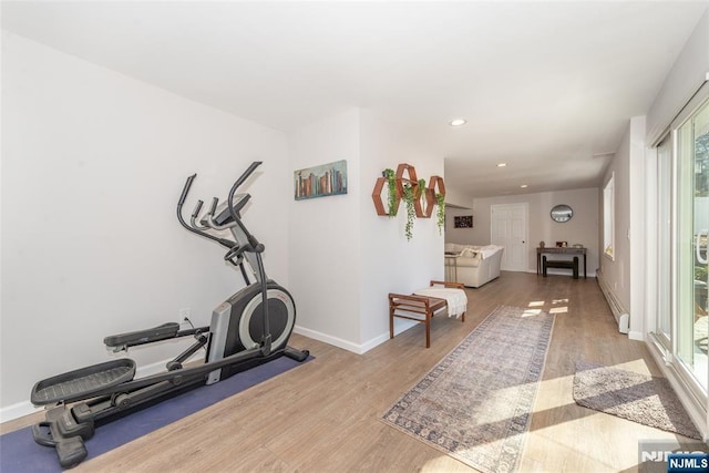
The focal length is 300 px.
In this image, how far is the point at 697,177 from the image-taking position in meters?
2.05

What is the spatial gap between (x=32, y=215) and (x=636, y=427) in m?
3.90

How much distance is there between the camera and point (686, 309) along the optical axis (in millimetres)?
2225

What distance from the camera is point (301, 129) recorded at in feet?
11.0

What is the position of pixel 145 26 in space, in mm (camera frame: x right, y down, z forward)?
(-1225, -1234, 1741)

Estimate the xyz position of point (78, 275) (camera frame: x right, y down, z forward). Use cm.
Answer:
(-194, 27, 209)

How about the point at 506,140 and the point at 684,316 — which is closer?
the point at 684,316

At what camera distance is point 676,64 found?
210 centimetres

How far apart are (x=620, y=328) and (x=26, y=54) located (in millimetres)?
5575

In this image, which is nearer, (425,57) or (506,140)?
(425,57)

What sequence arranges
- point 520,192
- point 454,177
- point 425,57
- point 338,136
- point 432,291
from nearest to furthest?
1. point 425,57
2. point 338,136
3. point 432,291
4. point 454,177
5. point 520,192

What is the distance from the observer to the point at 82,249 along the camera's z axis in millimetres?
2105

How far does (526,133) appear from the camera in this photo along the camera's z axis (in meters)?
3.54

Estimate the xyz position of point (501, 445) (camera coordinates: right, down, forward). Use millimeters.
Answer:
(783, 1117, 1584)

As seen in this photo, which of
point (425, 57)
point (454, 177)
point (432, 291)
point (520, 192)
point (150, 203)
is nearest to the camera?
point (425, 57)

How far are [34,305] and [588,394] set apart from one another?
12.3 feet

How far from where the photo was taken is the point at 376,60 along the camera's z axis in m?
2.05

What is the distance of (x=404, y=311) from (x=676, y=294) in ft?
7.32

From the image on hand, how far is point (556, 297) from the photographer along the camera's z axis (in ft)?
16.7

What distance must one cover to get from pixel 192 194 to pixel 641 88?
3.97 metres

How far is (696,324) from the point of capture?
2062mm

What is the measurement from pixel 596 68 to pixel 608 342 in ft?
8.37

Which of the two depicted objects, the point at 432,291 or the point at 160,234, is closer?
the point at 160,234
